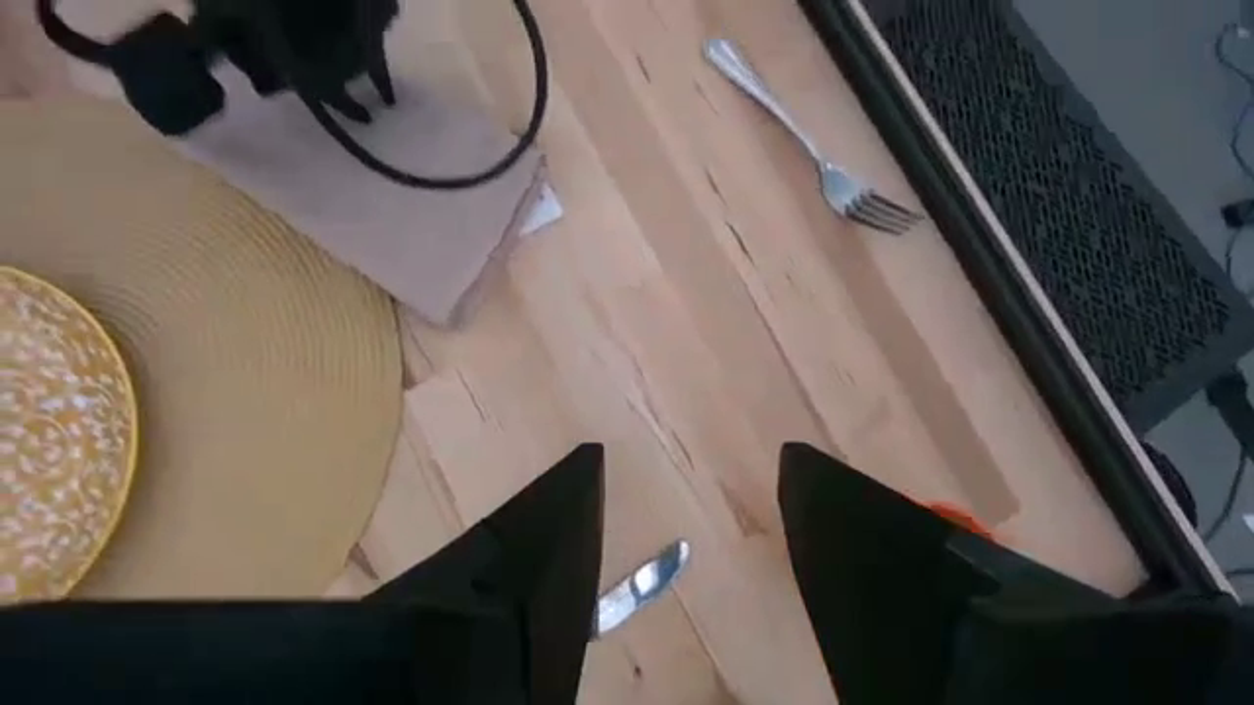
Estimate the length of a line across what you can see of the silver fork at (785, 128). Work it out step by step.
Real span ≈ 18.2 cm
Endpoints: (704, 53), (900, 233)
Span in pixels = sqrt((900 - 704)^2 + (233 - 53)^2) = 266 px
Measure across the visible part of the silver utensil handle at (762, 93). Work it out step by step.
Real span ≈ 10.6 cm
Endpoints: (710, 41), (818, 149)
Span in pixels = sqrt((818 - 710)^2 + (149 - 41)^2) = 153 px
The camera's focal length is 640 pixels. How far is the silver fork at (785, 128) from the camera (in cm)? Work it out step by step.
Distance = focal length * real span / span in pixels = 640 * 18.2 / 266 = 43.8 cm
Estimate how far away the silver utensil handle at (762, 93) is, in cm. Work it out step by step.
Distance = focal length * real span / span in pixels = 640 * 10.6 / 153 = 44.3 cm
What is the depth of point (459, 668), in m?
0.041
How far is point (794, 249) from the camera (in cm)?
41.7
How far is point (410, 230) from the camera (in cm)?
39.5
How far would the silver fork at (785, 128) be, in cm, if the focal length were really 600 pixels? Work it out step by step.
Distance = focal length * real span / span in pixels = 600 * 18.2 / 266 = 41.1 cm
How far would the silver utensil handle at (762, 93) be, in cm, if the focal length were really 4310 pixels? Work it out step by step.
Distance = focal length * real span / span in pixels = 4310 * 10.6 / 153 = 298.6 cm
